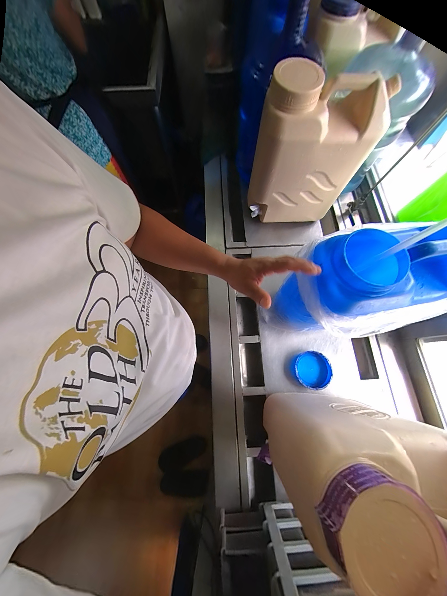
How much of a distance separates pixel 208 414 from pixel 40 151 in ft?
4.60

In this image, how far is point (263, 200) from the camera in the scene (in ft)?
2.38

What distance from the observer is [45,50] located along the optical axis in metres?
0.58

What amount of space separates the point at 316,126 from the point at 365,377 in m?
0.80

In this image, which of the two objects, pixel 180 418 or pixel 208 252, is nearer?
pixel 208 252

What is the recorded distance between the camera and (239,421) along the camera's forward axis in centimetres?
64.1

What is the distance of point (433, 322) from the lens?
24.75 inches

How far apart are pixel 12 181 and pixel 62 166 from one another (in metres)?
0.06

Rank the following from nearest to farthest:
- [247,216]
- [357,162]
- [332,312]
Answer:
1. [332,312]
2. [357,162]
3. [247,216]

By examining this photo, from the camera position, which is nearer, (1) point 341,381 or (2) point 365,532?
(2) point 365,532

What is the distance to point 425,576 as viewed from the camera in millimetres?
209

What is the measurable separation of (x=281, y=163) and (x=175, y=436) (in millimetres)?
1507

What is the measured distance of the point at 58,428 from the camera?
14.6 cm

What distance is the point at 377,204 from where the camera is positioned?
0.89 metres

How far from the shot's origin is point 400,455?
289mm

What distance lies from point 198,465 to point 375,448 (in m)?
1.20

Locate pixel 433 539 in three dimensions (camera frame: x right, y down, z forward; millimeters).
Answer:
(235, 269, 215)

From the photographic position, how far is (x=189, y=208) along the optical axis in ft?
3.97

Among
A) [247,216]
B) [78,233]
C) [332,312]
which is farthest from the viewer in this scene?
[247,216]

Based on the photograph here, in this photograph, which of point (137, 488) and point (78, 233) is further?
point (137, 488)

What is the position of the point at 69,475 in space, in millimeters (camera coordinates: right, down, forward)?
(-124, 143, 156)

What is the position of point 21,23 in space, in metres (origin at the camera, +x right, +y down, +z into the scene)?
(-0.560, -0.761, 0.535)

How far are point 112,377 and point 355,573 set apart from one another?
33.6 centimetres
